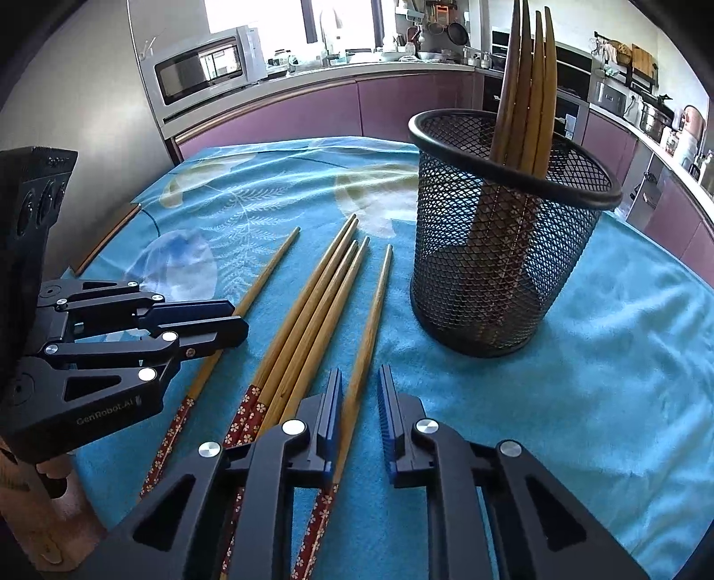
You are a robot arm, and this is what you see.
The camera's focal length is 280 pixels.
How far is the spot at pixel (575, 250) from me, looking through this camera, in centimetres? 7.7 centimetres
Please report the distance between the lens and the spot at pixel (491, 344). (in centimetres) 12.2 centimetres
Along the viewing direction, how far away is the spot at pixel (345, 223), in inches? 7.8 inches
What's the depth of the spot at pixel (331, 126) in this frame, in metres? 0.849 metres
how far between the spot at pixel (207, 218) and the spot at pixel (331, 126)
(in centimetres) 84.6 centimetres
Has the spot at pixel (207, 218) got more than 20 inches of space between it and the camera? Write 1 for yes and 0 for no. 0
